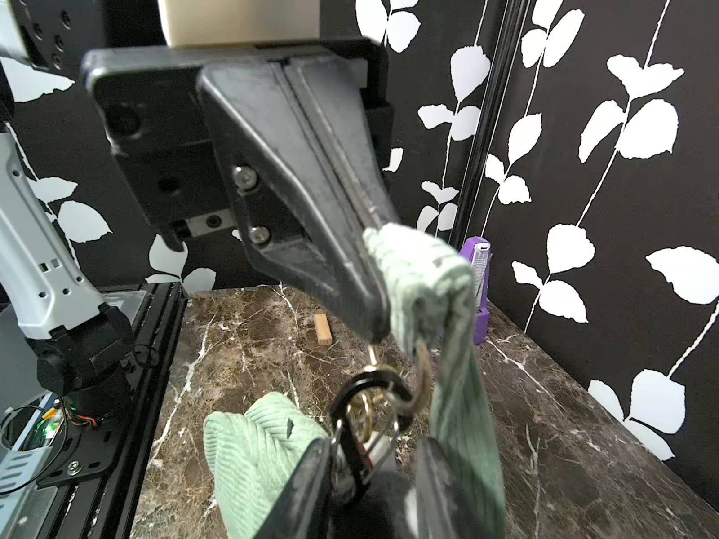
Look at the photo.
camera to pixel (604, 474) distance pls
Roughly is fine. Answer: 0.41 m.
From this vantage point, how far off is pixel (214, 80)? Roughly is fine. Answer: 0.08 m.
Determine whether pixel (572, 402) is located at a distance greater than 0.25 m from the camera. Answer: Yes.
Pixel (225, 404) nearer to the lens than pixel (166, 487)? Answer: No.
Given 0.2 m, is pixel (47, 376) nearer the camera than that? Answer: No.
